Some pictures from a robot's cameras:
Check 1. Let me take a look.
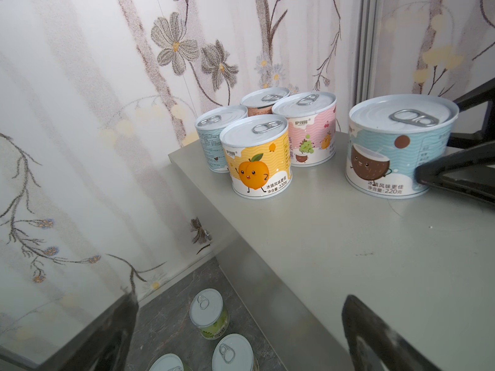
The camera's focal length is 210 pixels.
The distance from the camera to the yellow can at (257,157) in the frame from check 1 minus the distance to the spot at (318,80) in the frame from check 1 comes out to -47.4 cm.
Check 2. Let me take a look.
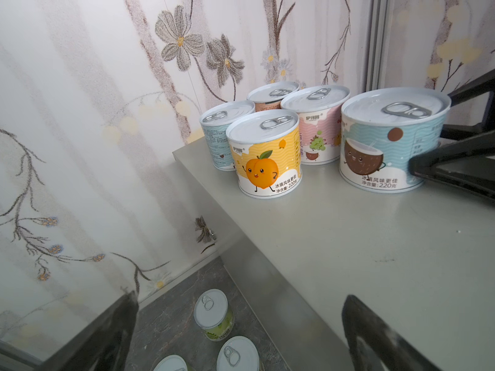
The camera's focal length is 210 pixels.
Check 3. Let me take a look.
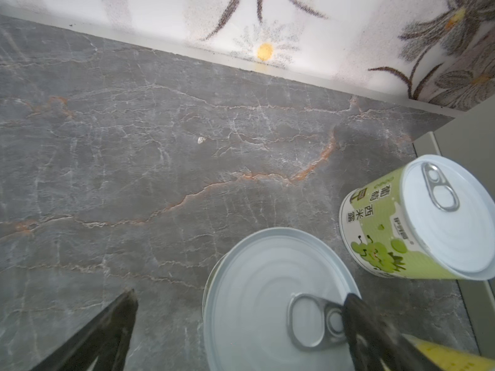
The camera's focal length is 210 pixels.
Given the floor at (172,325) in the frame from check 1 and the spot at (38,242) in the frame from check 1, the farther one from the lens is the floor at (172,325) in the frame from check 1.
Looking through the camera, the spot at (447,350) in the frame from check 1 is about 10.9 cm away.
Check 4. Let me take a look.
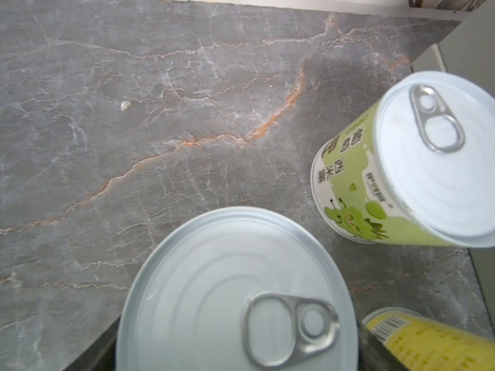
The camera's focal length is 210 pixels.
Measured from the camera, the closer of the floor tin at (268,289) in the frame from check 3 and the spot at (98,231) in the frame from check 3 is the floor tin at (268,289) in the frame from check 3.
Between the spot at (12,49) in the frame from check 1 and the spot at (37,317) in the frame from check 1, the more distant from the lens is the spot at (37,317) in the frame from check 1.
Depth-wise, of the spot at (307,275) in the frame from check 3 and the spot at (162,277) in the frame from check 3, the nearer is the spot at (307,275) in the frame from check 3.
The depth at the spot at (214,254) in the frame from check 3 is 15.3 cm.
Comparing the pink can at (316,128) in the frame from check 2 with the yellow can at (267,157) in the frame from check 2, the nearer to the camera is the yellow can.
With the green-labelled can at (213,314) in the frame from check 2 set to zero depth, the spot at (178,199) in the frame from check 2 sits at 10.7 cm.
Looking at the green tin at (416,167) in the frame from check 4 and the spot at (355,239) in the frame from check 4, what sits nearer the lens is the green tin at (416,167) in the frame from check 4.
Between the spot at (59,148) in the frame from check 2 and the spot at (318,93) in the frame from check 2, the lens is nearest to the spot at (318,93) in the frame from check 2.
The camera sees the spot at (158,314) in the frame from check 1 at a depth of 52.3 cm.
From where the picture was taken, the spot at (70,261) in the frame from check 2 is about 44.5 cm away.
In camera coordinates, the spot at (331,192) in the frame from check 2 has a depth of 20.6 cm.
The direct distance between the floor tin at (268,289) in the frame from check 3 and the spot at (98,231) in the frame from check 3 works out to 12.4 cm.
